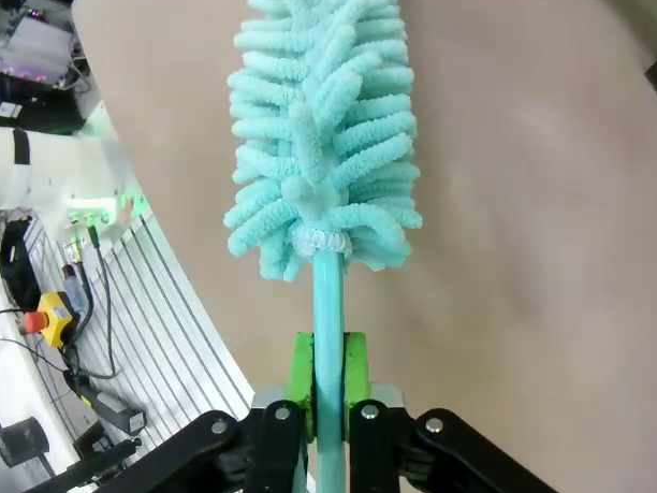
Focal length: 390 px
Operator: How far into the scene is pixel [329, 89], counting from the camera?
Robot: 0.111 m from the camera.
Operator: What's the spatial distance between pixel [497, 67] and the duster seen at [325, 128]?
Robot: Best guess: 0.206 m.
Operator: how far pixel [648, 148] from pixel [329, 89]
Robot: Just about 0.255 m.
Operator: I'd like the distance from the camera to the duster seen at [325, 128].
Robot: About 0.113 m.
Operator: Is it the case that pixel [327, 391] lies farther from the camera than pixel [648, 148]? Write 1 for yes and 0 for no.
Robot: 0
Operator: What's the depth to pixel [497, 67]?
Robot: I'd estimate 0.246 m.
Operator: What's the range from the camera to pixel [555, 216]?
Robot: Maybe 0.238 m.
